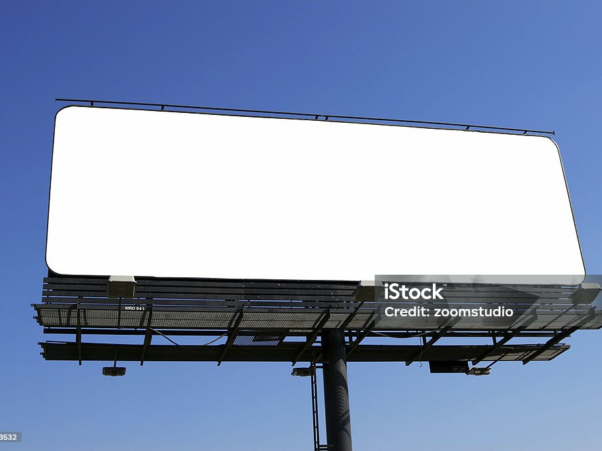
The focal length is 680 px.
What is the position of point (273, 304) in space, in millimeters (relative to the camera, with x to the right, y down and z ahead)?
(-539, 1578, 13491)

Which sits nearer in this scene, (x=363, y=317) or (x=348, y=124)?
(x=363, y=317)

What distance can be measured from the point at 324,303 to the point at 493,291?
151 inches

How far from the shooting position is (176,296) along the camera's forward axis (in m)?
13.2

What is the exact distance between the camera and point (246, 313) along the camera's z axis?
43.2 feet

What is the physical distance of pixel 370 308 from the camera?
13.5m

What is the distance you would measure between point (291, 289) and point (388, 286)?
6.69 feet

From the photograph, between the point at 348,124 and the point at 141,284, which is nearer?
the point at 141,284

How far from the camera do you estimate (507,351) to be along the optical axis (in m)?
15.8

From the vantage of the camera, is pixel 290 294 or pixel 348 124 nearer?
pixel 290 294

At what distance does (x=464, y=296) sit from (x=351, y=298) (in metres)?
2.51

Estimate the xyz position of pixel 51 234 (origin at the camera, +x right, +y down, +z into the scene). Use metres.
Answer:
(-4.88, 0.17, 13.32)

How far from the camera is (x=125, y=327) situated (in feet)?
43.9

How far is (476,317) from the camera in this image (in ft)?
46.6

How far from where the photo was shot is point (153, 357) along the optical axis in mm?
14160

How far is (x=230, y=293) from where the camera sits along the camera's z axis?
13.4 metres

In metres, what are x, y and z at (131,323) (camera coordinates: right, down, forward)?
(-3.29, 1.92, 13.22)

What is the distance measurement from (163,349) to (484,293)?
6916 millimetres

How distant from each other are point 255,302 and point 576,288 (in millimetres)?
7576

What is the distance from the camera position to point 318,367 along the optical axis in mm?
14340

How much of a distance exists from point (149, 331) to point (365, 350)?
477 cm
